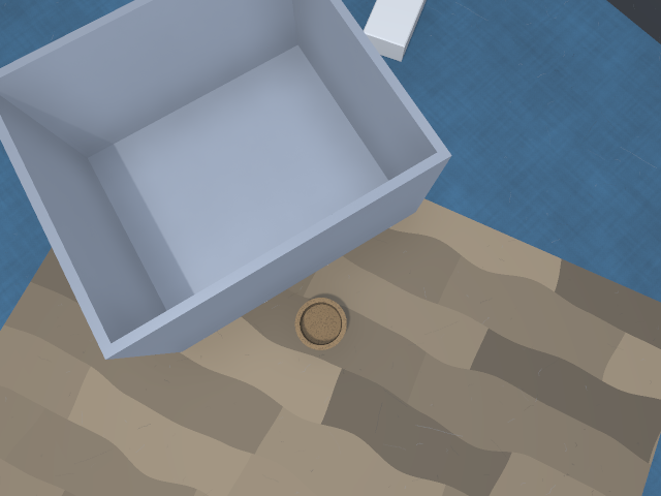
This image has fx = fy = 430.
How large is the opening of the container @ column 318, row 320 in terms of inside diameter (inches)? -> Approximately 1 in.
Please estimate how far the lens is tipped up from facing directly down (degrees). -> Approximately 12°.
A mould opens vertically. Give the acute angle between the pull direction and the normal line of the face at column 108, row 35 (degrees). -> Approximately 90°.
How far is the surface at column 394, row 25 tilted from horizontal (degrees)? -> Approximately 0°.
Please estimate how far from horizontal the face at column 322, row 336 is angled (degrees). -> Approximately 0°.
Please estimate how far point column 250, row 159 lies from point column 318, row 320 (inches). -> Approximately 5 in.
